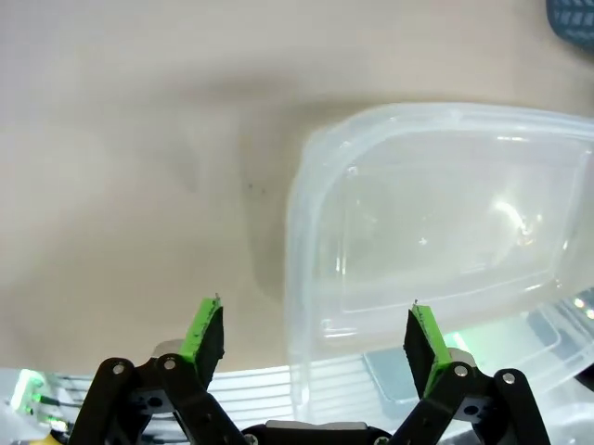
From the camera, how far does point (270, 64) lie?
0.181 meters

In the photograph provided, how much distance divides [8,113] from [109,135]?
7.1cm

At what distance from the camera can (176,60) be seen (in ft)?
0.551

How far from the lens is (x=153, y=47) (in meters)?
0.161

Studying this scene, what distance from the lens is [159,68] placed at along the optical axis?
0.166 meters

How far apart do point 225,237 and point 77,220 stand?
9.6 cm

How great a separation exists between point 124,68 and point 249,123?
8.2 centimetres

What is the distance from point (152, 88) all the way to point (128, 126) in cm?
2.6

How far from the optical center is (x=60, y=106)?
15.3cm

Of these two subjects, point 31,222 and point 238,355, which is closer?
point 31,222

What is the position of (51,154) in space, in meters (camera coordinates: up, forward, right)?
(0.044, 0.160, -0.139)

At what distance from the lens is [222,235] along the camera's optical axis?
8.36 inches

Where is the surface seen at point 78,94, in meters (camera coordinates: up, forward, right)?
(0.077, 0.155, -0.120)

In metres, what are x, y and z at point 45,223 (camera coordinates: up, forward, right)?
(0.004, 0.170, -0.151)

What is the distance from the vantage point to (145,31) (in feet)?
0.509

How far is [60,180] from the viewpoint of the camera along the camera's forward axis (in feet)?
0.546

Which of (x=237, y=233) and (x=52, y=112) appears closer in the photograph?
(x=52, y=112)

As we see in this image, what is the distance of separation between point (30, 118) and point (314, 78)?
0.564 ft

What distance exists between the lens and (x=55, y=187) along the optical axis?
16.6 centimetres

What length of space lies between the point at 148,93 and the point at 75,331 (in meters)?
0.169
